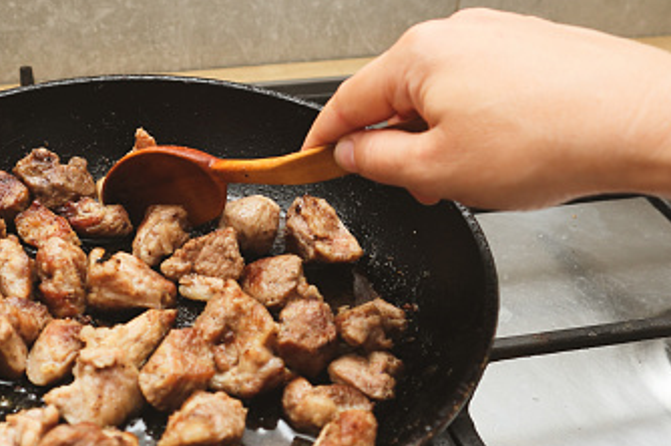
Please report the distance between the lens and the wooden spoon head at (165, 183).
Answer: 0.48 metres
